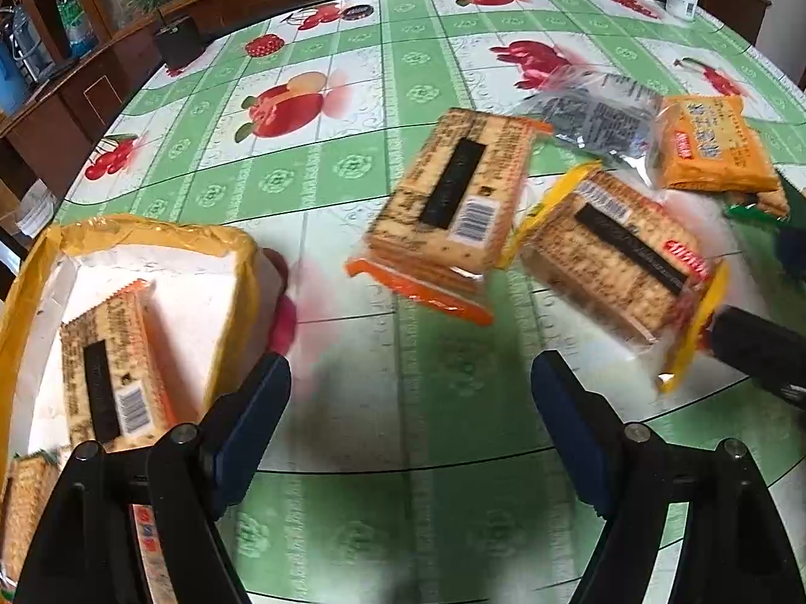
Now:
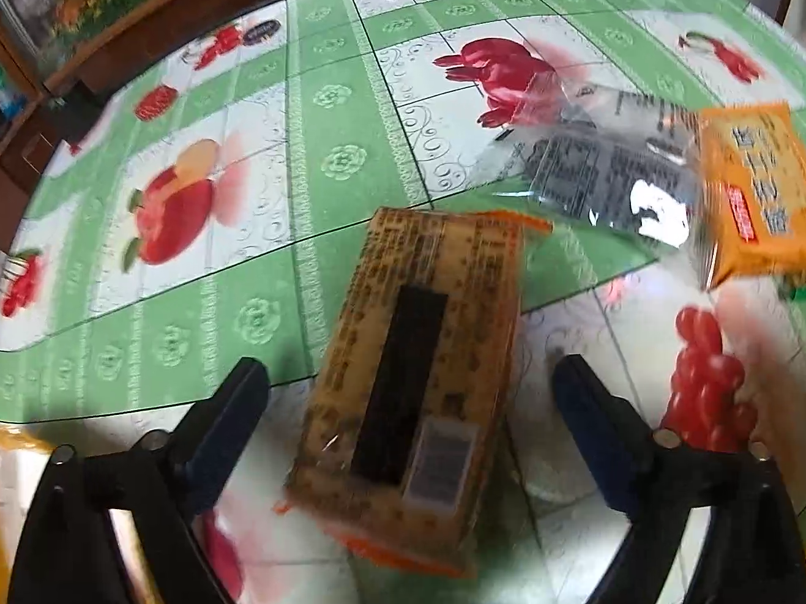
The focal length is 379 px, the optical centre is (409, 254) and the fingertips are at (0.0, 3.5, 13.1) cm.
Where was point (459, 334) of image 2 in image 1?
[491, 163]
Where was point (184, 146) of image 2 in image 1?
[294, 74]
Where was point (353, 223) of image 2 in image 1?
[427, 123]
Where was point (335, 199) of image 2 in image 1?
[415, 111]
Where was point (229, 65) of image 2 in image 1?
[331, 30]
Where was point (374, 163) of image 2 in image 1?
[443, 97]
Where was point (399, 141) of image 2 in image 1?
[461, 88]
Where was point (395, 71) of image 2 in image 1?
[461, 51]
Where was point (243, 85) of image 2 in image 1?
[344, 44]
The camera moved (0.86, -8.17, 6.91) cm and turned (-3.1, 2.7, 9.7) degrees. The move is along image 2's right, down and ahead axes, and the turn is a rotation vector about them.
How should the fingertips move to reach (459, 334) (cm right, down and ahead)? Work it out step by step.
Same point in image 1: (491, 163)
Lens distortion: small
Corrected for the turn = (491, 163) rotated by (3.1, -2.7, -9.7) degrees = (455, 131)
Parallax in y = 131 - 334 = -203 px
Pixels from centre = 131 - 254 = -123 px
Depth = (focal length * move down - pixels from centre * move ahead) / parallax = (379 * (-8.17) - (-123) * 6.91) / (-203) = (-3096.43 - (-849.93)) / (-203) = -2246.5 / (-203) = 11.1 cm
Right of the camera = (x - centre x) * depth / focal length = (459 - 409) * 11.1 / 379 = 1.5 cm
Down from the camera = (y - centre y) * depth / focal length = (334 - 254) * 11.1 / 379 = 2.3 cm
From the fingertips = (right, down, depth) - fingertips = (1.5, 2.3, 11.1) - (0.0, 3.5, 13.1) = (1.5, -1.2, -2.0) cm
Between the fingers? maybe
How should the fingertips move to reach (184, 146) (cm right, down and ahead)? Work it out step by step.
Same point in image 1: (294, 74)
Lens distortion: too large to triangulate
Depth by eye ~ 20.9 cm
Right of the camera ~ -14.7 cm
Down from the camera ~ -7.1 cm
From the fingertips = (right, down, depth) - fingertips = (-14.7, -7.1, 20.9) - (0.0, 3.5, 13.1) = (-14.7, -10.6, 7.8) cm
Between the fingers? no
